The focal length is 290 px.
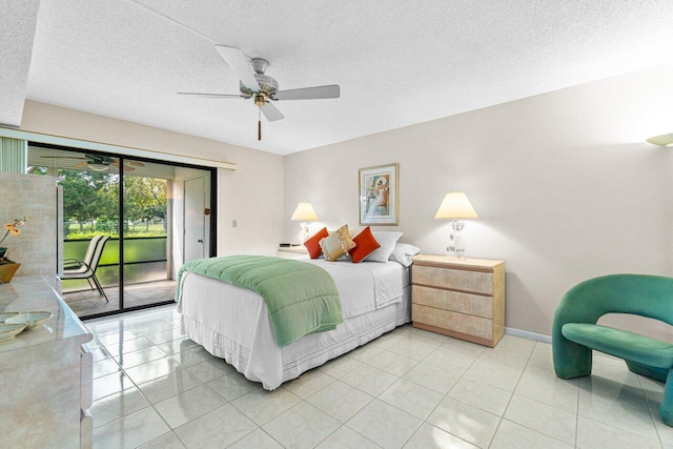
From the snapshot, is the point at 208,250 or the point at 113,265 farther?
the point at 208,250

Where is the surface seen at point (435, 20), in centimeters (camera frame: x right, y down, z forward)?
(64, -132, 189)

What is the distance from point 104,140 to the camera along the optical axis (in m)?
3.56

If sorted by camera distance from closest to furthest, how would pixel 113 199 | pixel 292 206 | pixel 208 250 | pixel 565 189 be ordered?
pixel 565 189 < pixel 113 199 < pixel 208 250 < pixel 292 206

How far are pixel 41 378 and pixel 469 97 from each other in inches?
142

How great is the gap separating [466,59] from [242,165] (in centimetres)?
373

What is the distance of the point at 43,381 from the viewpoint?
97 centimetres

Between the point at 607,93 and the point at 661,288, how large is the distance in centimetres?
174

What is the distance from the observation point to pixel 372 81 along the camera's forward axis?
269cm

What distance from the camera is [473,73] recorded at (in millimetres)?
2539

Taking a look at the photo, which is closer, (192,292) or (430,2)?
(430,2)

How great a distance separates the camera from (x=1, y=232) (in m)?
2.00

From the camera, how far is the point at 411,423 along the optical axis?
176 centimetres

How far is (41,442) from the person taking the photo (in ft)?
3.15

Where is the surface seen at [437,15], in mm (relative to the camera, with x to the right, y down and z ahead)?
(640, -1319, 1847)

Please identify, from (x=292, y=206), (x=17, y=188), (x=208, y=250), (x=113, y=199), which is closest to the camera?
(x=17, y=188)

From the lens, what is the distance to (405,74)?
2553mm

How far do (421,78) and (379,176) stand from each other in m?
1.71

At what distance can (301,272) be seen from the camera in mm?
2375

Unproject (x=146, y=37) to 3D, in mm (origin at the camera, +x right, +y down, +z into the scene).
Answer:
(-1329, -1311, 2051)

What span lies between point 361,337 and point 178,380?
1.56 m

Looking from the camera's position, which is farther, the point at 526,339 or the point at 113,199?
the point at 113,199

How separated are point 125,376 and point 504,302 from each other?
3.55 metres
